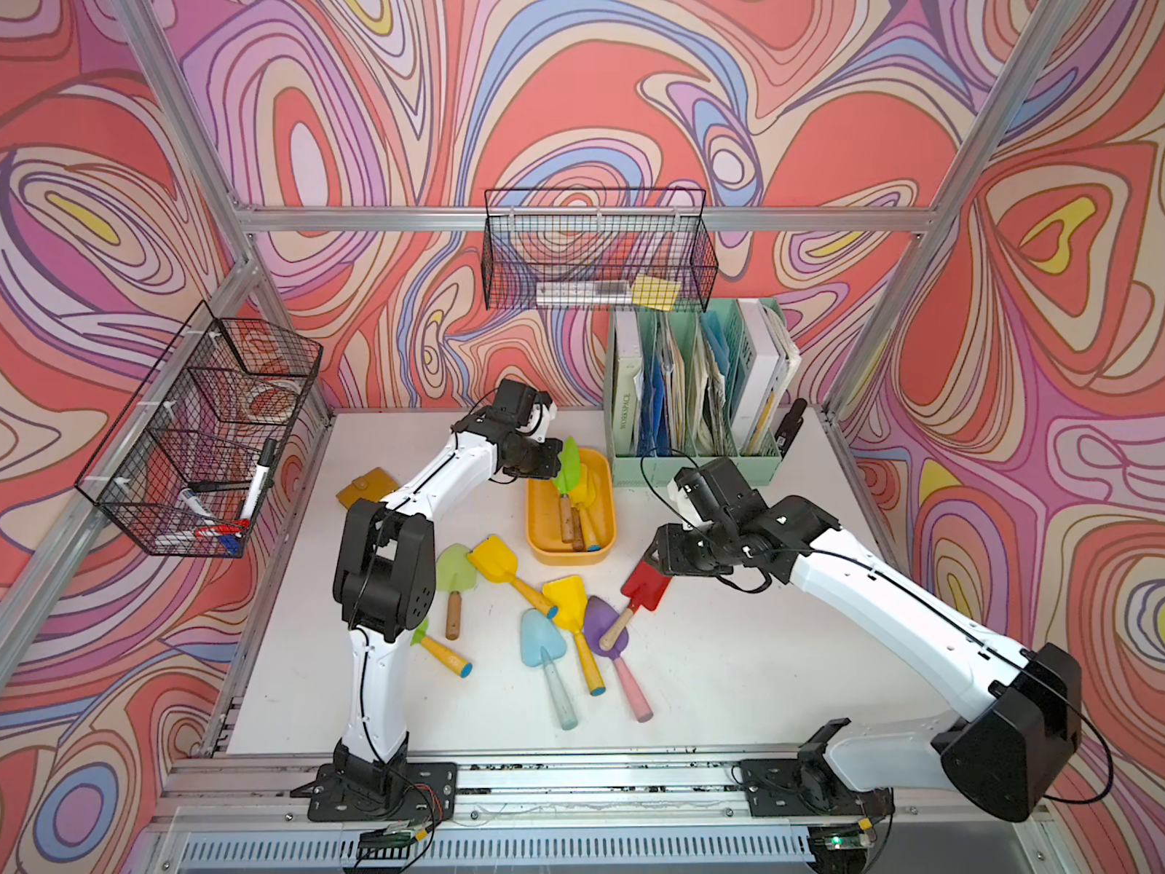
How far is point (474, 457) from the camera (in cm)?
66.8
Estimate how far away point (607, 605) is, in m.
0.92
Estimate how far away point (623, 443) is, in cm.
109.2
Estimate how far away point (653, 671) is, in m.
0.86
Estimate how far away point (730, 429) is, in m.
1.08
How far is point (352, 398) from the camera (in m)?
1.24
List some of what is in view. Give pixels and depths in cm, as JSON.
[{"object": "black stapler", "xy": [792, 422], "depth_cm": 117.1}, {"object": "white book in organizer", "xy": [769, 381], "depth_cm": 98.6}]
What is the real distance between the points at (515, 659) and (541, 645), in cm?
4.8
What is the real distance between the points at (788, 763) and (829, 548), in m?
0.44
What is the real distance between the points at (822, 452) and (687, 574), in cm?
63.5
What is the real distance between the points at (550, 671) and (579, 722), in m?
0.09
